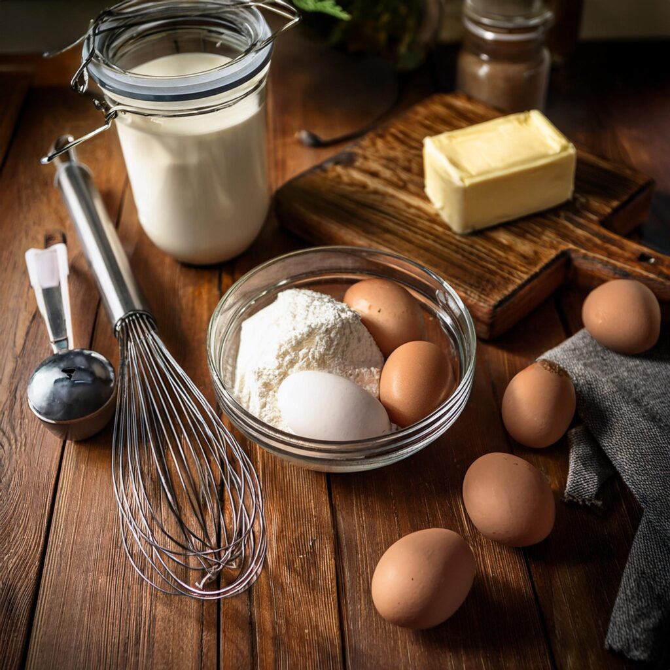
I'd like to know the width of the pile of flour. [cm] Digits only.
7.8
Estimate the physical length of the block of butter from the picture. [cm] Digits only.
10.2
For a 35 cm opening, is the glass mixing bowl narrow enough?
Yes
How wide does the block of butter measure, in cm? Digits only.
6.7
